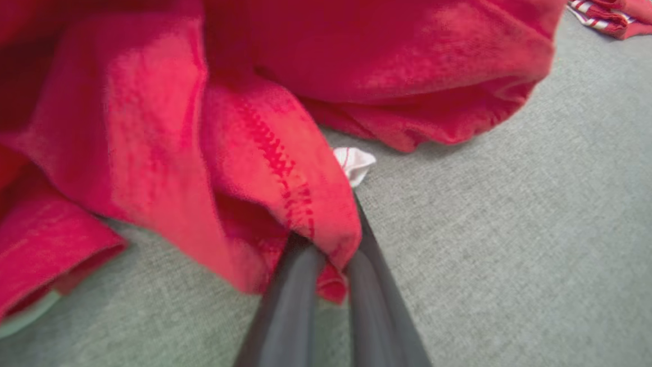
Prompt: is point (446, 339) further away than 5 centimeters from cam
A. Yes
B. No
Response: A

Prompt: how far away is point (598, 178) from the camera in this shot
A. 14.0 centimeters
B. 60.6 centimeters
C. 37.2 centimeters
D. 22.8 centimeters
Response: A

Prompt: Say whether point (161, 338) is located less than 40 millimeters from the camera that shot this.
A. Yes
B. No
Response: B

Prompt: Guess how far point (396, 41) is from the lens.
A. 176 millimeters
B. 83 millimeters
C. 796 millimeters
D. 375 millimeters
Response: B

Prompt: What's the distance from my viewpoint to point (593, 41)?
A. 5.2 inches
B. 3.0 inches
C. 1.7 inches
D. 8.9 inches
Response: D

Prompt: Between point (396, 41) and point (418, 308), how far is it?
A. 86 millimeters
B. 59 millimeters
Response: A

